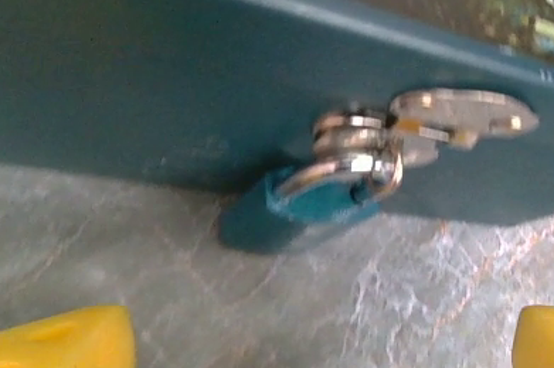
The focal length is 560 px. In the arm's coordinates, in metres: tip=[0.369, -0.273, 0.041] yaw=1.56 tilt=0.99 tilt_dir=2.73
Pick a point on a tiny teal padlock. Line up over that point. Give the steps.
Tiny teal padlock: at (299, 208)
Going straight down, the gripper lands at: (257, 341)
Error right in the image: about -0.005 m (measured in the arm's xy plane; from this camera angle, the point appears right of the landing spot)
Error up in the image: about 0.020 m
Image right, in the arm's axes = (cos(yaw), sin(yaw)) = (cos(1.56), sin(1.56)) = (0.011, 1.000)
Image up, in the arm's axes = (-sin(yaw), cos(yaw)) = (-1.000, 0.011)
Move = error right * image right + error up * image up = -0.005 * (0.011, 1.000) + 0.020 * (-1.000, 0.011) = (-0.020, -0.005) m
Target = tip + move = (0.369, -0.273) + (-0.020, -0.005) = (0.349, -0.278) m
Length of the move = sqrt((-0.020)^2 + (-0.005)^2) = 0.021 m
Lined up before moving (within 0.02 m)? 0.021 >= 0.02, so no
